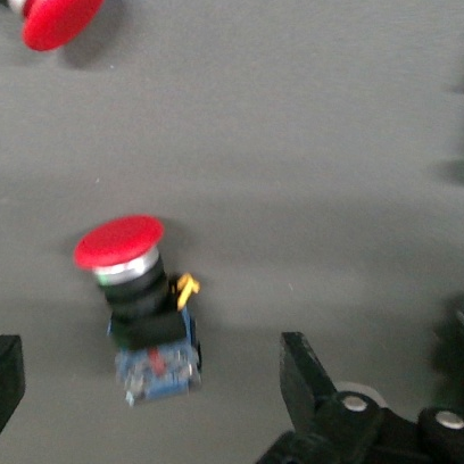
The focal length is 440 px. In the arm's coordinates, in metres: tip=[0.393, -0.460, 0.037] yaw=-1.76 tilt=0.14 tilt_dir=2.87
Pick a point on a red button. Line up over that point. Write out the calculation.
Red button: pixel (138, 306)
Going straight down, the gripper lands at: (156, 332)
Offset right in the image ≈ -0.007 m
Offset up in the image ≈ 0.012 m
Image right, in the arm's axes = (cos(yaw), sin(yaw)) = (cos(-1.76), sin(-1.76)) = (-0.188, -0.982)
Image up, in the arm's axes = (-sin(yaw), cos(yaw)) = (0.982, -0.188)
Move = offset right * image right + offset up * image up = -0.007 * (-0.188, -0.982) + 0.012 * (0.982, -0.188) = (0.013, 0.005) m
Goal = tip + move = (0.393, -0.460) + (0.013, 0.005) = (0.406, -0.455) m
Length of the move = sqrt(0.013^2 + 0.005^2) = 0.014 m
Lined up already (within 0.02 m)? 0.014 < 0.02, so yes
